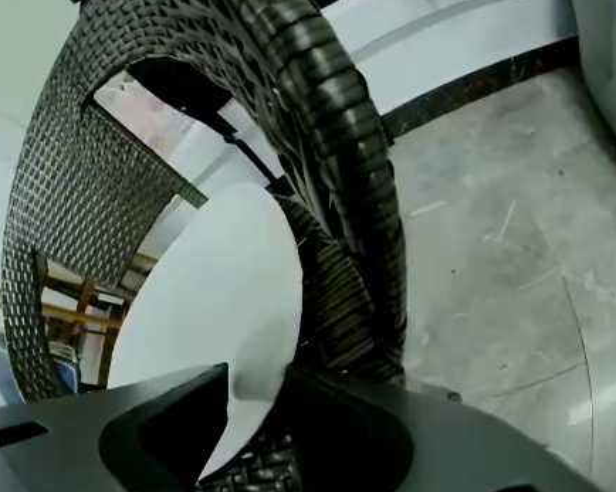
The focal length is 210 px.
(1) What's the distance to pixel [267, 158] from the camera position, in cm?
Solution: 61.3 centimetres
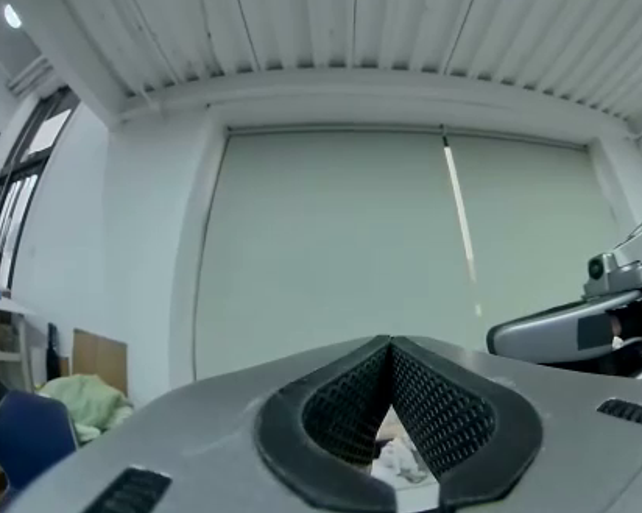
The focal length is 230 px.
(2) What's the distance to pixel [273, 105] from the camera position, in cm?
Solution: 153.7 centimetres
